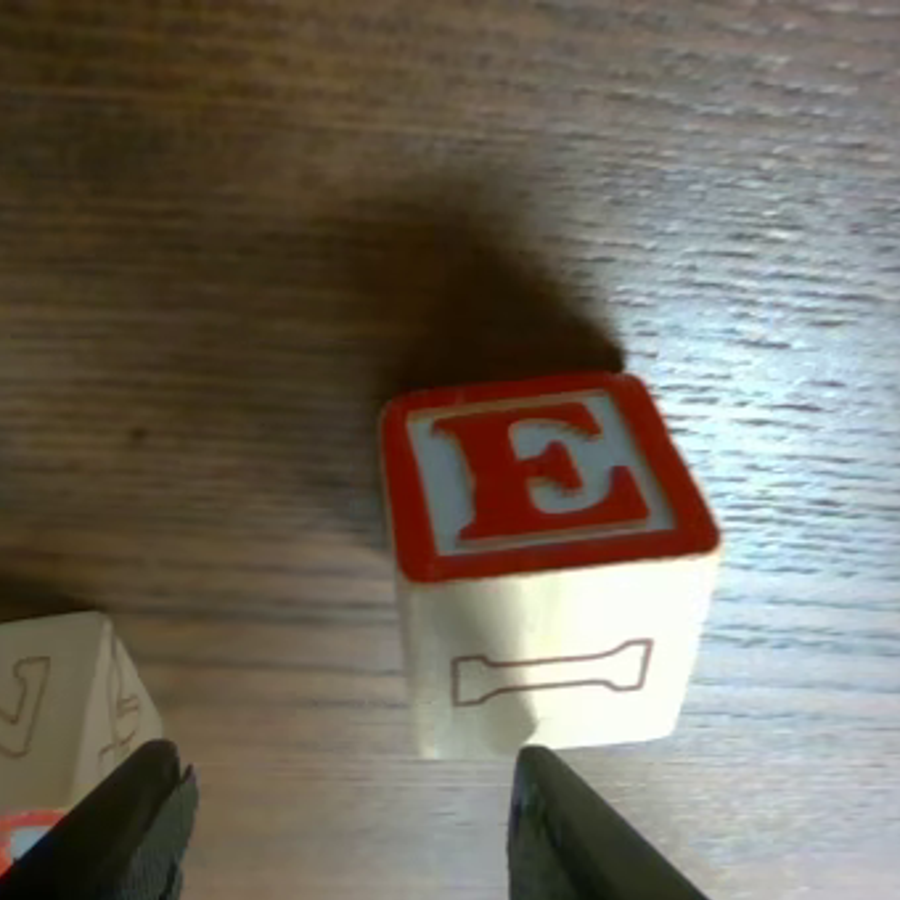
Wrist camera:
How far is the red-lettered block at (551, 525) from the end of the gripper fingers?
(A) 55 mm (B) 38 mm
B
